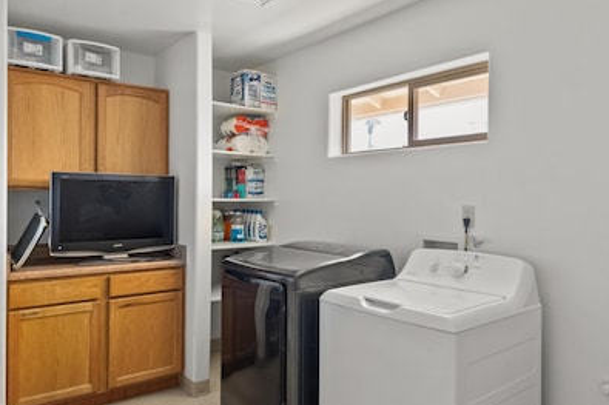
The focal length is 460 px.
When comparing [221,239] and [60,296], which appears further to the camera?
[221,239]

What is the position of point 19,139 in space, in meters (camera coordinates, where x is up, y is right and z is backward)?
(0.38, -1.75, -2.78)

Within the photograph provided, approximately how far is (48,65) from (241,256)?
170cm

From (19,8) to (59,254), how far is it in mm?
1481

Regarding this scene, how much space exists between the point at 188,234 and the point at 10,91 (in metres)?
1.38

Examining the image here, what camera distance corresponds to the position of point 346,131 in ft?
10.6

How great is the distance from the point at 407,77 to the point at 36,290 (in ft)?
8.15

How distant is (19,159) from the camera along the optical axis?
279cm

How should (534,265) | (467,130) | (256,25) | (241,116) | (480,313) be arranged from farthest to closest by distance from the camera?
(241,116), (256,25), (467,130), (534,265), (480,313)

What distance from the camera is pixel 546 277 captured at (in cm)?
205

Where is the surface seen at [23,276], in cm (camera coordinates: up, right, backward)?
(-42, -159, -254)

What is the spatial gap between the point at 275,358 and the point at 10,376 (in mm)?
1583

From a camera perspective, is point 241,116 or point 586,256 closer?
point 586,256

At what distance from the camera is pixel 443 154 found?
2487 millimetres

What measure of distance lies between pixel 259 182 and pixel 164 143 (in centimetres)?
80

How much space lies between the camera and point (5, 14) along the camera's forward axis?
247cm

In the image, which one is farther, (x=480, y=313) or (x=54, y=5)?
(x=54, y=5)

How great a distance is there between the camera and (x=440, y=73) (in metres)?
2.62

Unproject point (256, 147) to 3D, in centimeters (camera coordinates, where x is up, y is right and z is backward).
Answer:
(43, -38, -362)

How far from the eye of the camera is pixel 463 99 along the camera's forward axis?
2.58 m

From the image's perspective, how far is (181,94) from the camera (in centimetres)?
331

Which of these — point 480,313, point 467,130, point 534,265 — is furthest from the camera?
point 467,130

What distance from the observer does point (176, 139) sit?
3.36 m
